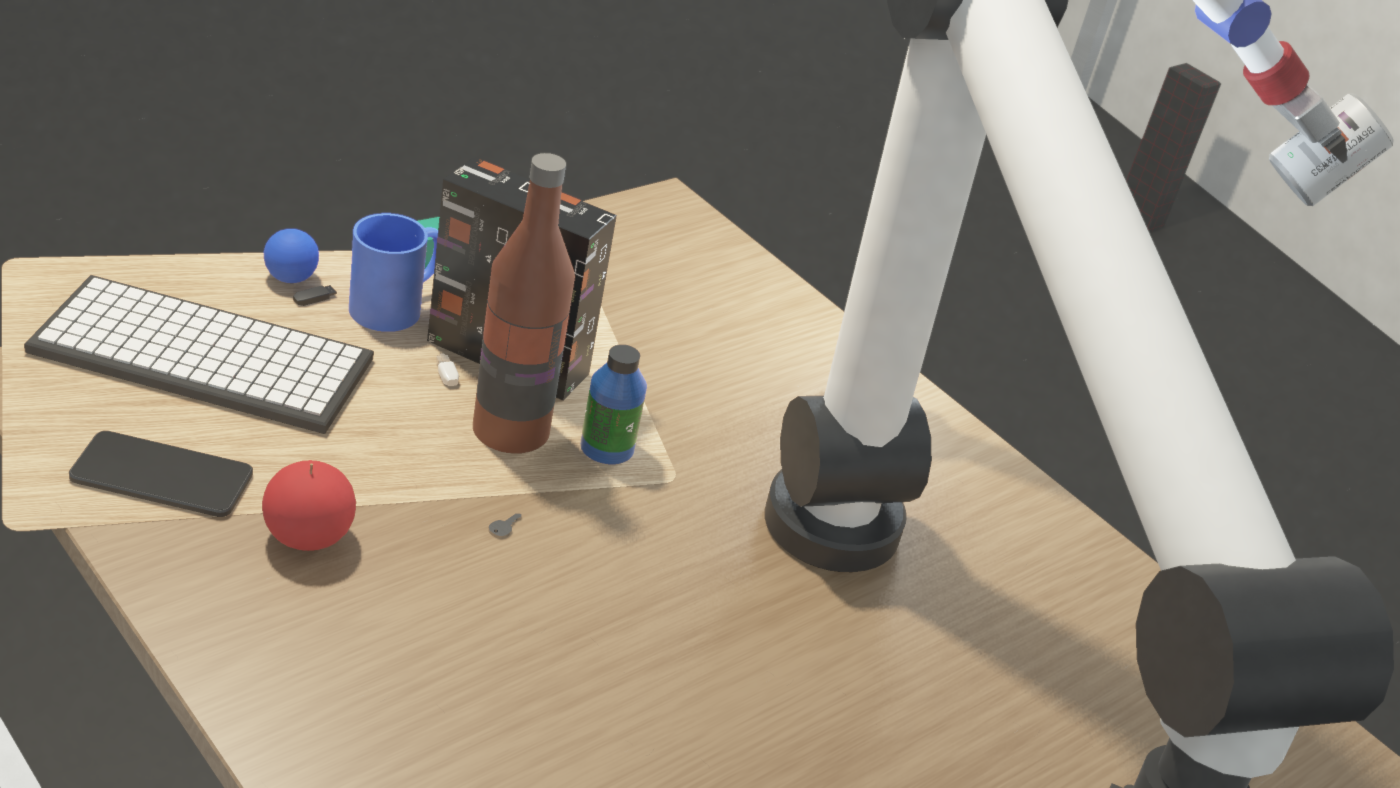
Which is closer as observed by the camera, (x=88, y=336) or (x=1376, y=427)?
(x=88, y=336)

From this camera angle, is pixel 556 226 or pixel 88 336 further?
pixel 88 336

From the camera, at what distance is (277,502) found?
4.698ft

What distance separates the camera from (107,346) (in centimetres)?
161.8

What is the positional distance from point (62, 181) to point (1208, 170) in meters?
2.737

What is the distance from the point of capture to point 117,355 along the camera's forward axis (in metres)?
1.610

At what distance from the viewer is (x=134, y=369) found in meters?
1.603

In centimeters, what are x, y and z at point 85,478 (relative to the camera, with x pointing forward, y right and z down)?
(148.3, -53.9, 7.4)

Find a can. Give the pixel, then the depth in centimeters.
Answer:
[1320,164], 181.7 centimeters

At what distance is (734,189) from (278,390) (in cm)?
238.4

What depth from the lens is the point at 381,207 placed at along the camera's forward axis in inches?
140.85

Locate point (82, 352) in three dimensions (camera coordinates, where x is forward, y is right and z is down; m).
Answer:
(1.609, -0.588, -0.040)

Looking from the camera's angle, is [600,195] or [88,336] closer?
[88,336]

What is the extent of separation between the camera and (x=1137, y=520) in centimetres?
318.4

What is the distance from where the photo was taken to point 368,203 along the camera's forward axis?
3.581m

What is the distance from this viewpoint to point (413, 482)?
5.143 ft

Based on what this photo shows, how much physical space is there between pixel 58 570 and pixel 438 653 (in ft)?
4.677

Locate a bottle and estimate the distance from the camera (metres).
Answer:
[526,322], 1.533 metres

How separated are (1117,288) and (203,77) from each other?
317.5cm
